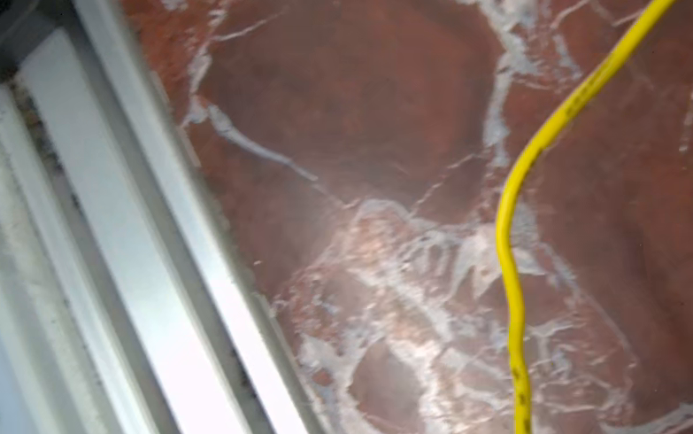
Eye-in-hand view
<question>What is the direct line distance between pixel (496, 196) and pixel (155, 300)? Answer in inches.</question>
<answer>Straight-line distance, pixel (496, 196) to pixel (155, 300): 4.6 in.</answer>
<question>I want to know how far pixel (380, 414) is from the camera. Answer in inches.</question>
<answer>From the look of it, pixel (380, 414) is 6.6 in from the camera.</answer>
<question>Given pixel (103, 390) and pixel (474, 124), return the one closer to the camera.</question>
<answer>In the comparison between pixel (103, 390) and pixel (474, 124), the closer to the camera is pixel (474, 124).</answer>
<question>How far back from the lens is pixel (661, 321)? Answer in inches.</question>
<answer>Pixel (661, 321) appears at a camera distance of 5.3 in.</answer>
